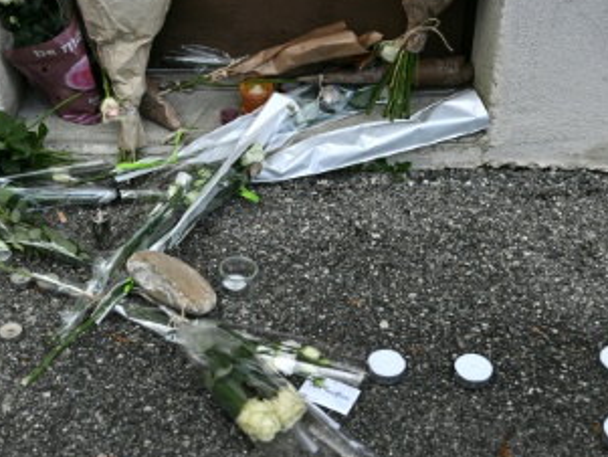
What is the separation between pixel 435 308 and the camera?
3.08 meters

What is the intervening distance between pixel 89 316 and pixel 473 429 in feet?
4.13

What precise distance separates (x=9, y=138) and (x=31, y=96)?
558 millimetres

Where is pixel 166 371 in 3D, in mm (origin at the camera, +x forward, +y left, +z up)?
(2810, 424, -437)

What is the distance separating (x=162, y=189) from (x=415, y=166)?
1017 millimetres

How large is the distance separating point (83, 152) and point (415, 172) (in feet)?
4.43

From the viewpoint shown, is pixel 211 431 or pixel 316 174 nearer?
pixel 211 431

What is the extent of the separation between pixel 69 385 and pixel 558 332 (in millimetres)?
1554

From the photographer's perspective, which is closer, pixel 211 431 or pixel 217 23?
pixel 211 431

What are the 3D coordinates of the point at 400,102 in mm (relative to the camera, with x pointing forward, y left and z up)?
(3764, -385, 506)

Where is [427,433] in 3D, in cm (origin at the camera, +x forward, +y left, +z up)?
(264, -35, -59)

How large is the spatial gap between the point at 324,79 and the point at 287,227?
74 centimetres

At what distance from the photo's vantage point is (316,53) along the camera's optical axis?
3.76 meters

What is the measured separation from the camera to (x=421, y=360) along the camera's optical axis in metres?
2.88

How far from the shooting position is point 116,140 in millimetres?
3777

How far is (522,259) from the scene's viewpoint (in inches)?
130

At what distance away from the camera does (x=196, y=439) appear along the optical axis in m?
2.59

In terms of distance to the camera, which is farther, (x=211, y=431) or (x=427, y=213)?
(x=427, y=213)

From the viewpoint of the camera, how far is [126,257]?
125 inches

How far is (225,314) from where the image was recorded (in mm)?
3016

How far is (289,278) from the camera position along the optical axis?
3.18 metres
